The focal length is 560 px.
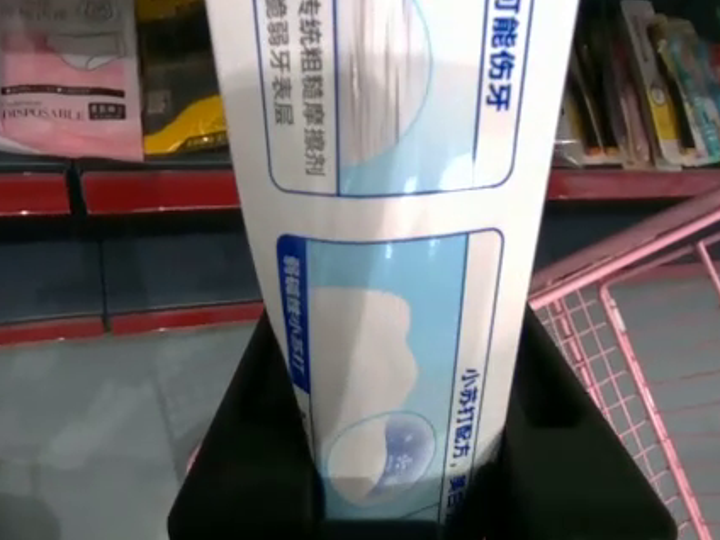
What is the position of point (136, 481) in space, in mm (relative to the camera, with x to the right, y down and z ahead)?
(-348, 331, 842)

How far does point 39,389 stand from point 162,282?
241 millimetres

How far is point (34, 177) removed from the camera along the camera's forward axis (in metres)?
0.47

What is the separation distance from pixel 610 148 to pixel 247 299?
22.65 inches

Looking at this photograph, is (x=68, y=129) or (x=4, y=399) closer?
(x=68, y=129)

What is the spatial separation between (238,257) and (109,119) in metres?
0.46

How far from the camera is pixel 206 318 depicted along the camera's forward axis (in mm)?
874

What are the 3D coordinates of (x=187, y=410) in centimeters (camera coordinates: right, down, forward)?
(-28.0, 22.9, 88.3)

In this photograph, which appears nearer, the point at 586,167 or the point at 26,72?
the point at 26,72

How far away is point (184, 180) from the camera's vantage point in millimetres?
515

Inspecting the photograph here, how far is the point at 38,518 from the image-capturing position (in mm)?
790

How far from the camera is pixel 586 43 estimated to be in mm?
770

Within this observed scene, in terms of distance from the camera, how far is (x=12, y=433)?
2.615 feet

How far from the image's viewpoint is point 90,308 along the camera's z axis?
0.81 meters

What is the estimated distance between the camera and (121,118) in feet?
1.53

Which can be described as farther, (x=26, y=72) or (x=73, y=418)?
(x=73, y=418)

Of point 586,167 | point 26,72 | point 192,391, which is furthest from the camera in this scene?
point 192,391

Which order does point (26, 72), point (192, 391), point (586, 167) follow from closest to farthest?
1. point (26, 72)
2. point (586, 167)
3. point (192, 391)

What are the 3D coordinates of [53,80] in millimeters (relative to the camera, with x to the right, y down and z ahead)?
(-254, -156, 452)

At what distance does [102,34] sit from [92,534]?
713 mm

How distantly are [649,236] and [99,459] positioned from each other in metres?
0.80

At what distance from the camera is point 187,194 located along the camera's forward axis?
526 mm

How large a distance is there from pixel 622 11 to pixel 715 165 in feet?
0.82
